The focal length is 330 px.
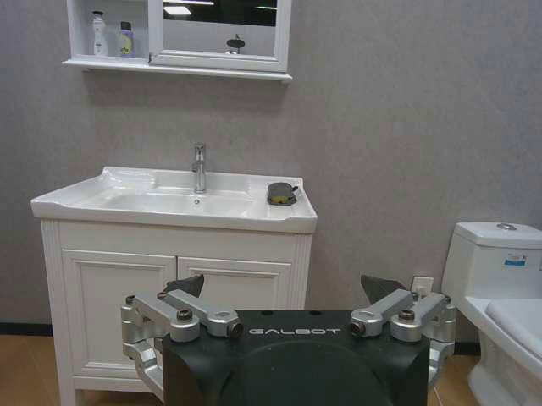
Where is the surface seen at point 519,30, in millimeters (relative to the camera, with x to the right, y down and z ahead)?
(958, -662, 1236)

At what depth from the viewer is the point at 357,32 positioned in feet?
4.06

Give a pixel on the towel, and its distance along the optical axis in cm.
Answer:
(281,193), 119.0 cm

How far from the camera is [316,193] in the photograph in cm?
139.2

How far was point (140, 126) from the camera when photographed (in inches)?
51.85

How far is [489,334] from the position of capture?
1.19 meters

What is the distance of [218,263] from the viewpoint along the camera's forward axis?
96.2 centimetres

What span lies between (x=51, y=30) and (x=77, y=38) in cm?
17.6

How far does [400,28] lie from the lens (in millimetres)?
1235

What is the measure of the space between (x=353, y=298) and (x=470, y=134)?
853 mm

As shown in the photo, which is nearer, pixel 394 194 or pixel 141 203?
pixel 141 203

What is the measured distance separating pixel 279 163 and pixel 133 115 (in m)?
0.61

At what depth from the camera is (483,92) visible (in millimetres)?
1291

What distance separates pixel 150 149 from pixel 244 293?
728 millimetres

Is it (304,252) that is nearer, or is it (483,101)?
(304,252)

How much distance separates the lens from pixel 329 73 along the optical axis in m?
1.27

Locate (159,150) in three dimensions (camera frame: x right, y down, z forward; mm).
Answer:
(-434, -225, 1341)

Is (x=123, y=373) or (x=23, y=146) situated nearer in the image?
(x=123, y=373)
